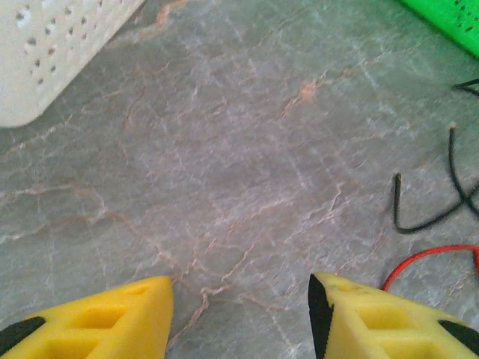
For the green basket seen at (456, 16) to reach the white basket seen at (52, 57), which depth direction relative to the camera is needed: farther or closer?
Closer
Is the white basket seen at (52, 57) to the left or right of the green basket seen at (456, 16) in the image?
Left
